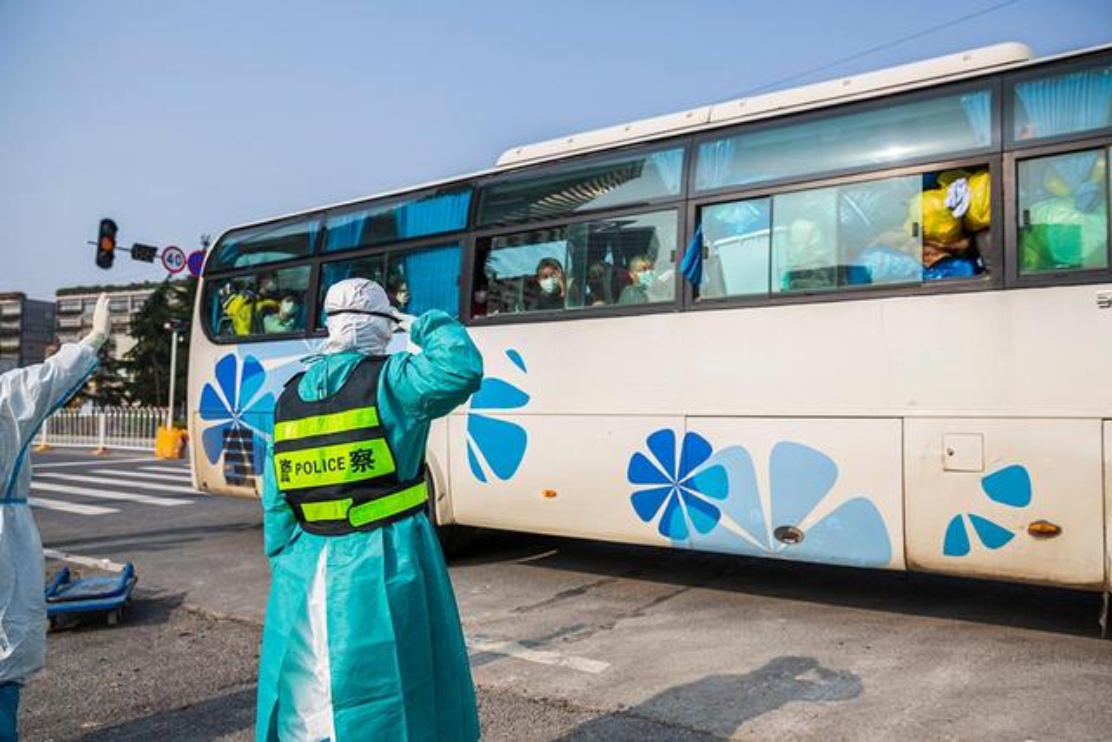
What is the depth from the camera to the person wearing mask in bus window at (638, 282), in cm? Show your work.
Opposite edges: (643, 254), (633, 304)
Actual size across the line of sight: about 38.8 cm
Size in the image = sqrt((643 - 633)^2 + (304 - 254)^2) = 51 px
Focal length: about 850 px
Distance = focal length * actual size / size in the image = 850 * 38.8 / 51 = 646.7 cm
